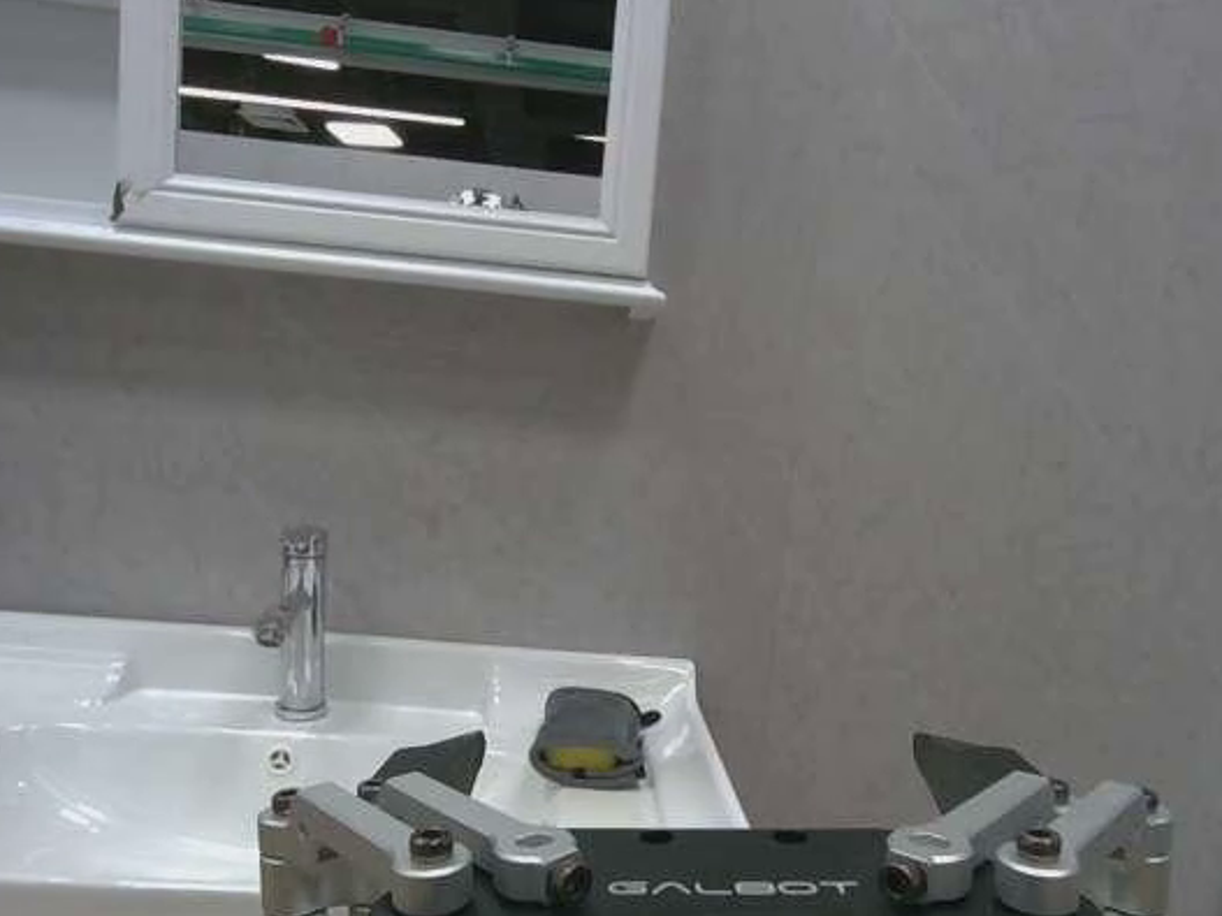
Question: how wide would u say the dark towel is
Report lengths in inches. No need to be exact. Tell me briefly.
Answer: Somewhere near 4 inches.

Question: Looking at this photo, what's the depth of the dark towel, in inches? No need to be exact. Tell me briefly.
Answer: The dark towel sits about 32 inches away.

